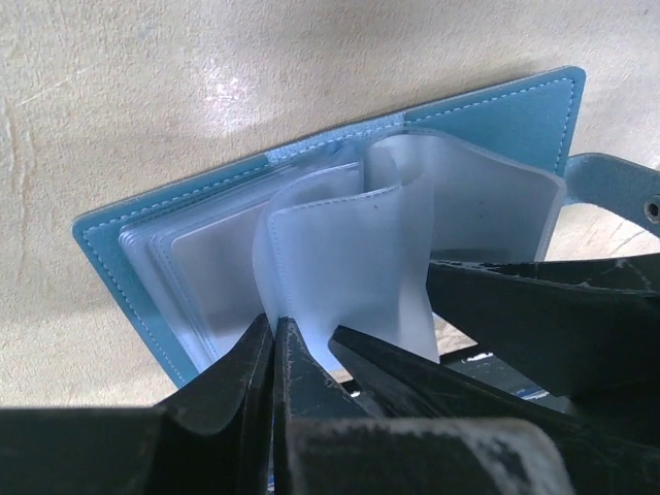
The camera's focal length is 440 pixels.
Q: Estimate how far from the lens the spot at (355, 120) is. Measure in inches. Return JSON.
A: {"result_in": 5.3}
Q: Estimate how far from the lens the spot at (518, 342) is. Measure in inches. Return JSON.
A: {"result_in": 5.8}
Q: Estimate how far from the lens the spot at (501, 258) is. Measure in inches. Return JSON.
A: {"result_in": 6.5}
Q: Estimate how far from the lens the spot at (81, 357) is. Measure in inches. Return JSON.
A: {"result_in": 5.8}
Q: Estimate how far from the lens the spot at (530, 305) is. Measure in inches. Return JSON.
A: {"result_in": 5.3}
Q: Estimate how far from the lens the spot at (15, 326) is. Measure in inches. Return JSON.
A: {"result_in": 5.1}
